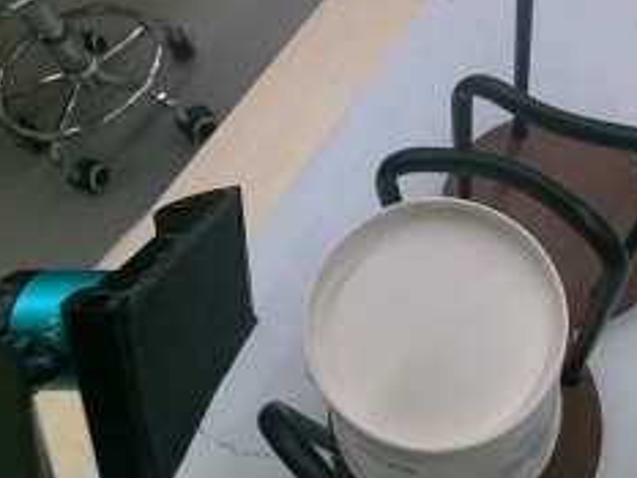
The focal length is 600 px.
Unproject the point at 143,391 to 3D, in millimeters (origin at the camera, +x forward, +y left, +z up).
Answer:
(75, 20, -18)

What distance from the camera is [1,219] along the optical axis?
1196 millimetres

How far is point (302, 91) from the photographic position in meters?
0.367

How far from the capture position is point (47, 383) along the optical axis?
0.263 feet

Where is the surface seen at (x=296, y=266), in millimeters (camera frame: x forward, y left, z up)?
(289, 9, -13)

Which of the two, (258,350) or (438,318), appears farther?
(258,350)

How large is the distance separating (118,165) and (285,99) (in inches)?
35.23

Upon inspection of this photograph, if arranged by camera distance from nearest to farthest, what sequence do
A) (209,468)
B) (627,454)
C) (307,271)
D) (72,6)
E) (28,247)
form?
(627,454) → (209,468) → (307,271) → (28,247) → (72,6)

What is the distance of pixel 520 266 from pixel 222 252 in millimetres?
61

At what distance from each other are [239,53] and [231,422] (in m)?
1.092

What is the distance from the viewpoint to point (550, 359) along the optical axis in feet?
0.360

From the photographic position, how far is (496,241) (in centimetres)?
12.3

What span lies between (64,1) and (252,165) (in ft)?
4.290

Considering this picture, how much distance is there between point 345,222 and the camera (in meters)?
0.292

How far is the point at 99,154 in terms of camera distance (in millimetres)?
1211

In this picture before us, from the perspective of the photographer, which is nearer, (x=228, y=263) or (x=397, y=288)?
(x=228, y=263)

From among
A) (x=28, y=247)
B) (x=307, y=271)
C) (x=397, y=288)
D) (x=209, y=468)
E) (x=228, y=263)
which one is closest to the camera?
(x=228, y=263)

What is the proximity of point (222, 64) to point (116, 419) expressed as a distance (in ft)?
4.061

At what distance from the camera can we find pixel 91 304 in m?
0.073

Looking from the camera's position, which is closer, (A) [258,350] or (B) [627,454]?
(B) [627,454]

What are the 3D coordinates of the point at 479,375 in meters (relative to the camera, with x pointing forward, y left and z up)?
(0.111, -0.031, -0.026)

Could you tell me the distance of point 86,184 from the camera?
115.2 cm

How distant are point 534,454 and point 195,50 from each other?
1.257 metres
